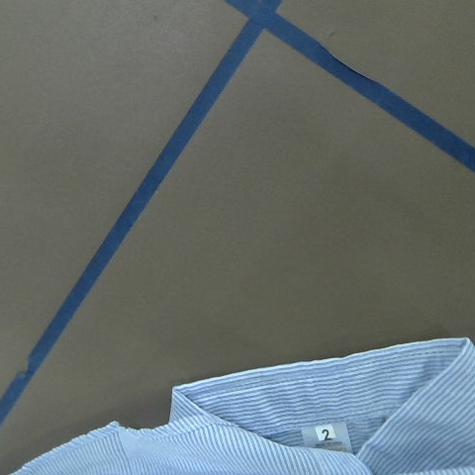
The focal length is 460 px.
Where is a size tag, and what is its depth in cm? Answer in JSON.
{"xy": [328, 435], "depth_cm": 26.1}
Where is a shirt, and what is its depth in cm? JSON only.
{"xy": [424, 408], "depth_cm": 24.3}
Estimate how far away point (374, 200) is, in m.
0.247
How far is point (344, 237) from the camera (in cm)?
25.1
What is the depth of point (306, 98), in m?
0.250
